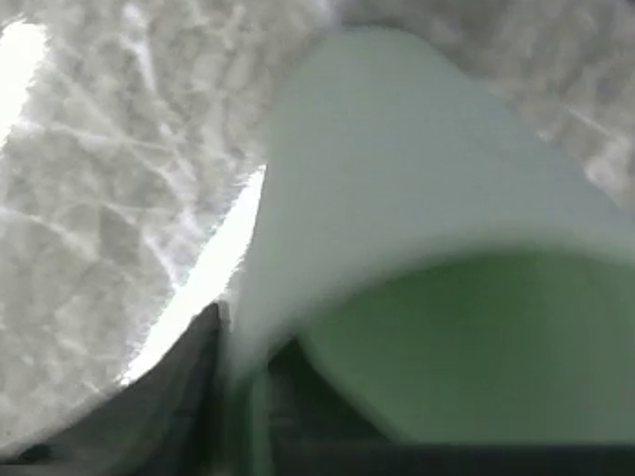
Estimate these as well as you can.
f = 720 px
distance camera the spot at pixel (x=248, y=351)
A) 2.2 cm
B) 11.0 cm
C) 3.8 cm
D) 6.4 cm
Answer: B
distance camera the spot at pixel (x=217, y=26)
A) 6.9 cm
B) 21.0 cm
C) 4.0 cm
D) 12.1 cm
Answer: B
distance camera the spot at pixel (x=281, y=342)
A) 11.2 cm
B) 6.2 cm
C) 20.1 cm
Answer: A
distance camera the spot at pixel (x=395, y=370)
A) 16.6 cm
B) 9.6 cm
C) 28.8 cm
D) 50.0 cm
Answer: A
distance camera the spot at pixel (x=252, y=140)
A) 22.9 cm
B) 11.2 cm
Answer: A
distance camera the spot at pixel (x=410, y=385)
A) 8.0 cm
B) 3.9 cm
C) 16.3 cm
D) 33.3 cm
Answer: C
